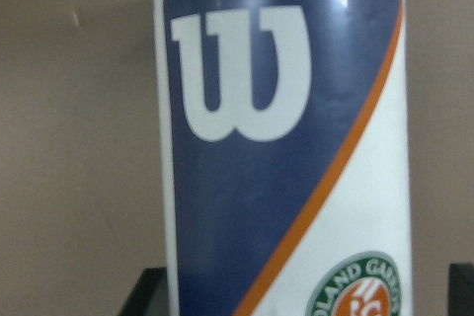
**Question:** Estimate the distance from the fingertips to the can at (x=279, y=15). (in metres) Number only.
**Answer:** 0.099

